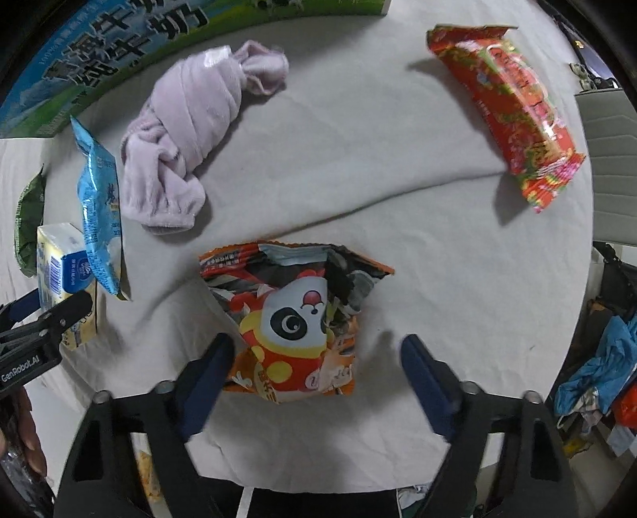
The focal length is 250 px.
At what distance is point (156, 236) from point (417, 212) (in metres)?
0.131

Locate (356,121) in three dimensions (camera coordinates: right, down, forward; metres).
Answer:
(0.017, -0.065, 0.094)

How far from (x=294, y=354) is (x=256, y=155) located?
3.34 inches

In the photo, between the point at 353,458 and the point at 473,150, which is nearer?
the point at 473,150

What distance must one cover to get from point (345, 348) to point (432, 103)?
12.0 centimetres

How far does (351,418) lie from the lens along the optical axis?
0.127m

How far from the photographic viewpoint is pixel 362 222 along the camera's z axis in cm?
10.4

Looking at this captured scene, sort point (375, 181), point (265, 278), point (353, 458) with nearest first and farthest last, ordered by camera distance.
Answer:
point (265, 278) < point (375, 181) < point (353, 458)

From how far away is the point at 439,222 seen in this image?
10.2 cm

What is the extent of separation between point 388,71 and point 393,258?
93 millimetres

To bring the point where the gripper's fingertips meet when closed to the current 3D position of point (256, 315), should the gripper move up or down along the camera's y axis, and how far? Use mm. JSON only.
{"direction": "up", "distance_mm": 21}

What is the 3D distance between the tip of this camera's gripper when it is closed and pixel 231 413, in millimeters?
81

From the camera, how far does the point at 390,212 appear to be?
102mm

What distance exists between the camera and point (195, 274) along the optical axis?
4.45 inches

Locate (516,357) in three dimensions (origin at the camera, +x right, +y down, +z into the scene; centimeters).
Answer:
(13.1, 5.9, 11.4)

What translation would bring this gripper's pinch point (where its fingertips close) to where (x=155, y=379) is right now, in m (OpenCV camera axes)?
(-0.114, 0.041, 0.002)

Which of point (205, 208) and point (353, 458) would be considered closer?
point (205, 208)

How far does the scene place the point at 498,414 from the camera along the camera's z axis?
0.051 m

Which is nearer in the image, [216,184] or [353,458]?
[216,184]

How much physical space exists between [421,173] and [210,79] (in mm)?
101

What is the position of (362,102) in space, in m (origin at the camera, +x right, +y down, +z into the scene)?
(0.020, -0.075, 0.092)

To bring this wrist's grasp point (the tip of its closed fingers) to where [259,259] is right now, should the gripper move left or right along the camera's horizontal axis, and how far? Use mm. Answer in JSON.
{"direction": "left", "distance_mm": 20}

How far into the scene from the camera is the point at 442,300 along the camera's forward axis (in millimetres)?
109

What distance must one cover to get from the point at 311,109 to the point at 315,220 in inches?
2.05

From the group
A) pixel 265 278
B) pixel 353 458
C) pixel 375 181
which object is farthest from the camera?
pixel 353 458

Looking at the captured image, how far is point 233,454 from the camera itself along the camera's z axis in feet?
0.462

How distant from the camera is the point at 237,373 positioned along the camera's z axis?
0.105m
